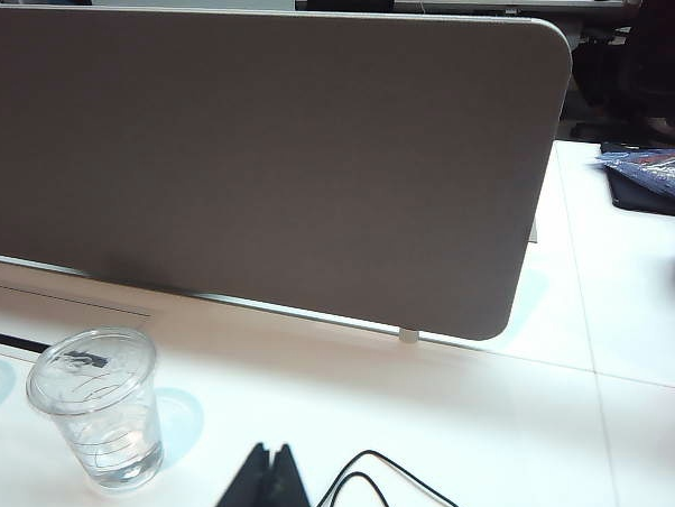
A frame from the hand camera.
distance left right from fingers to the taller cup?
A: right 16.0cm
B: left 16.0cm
B: left 16.0cm
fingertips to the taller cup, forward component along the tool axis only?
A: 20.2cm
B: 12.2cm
A: 20.2cm
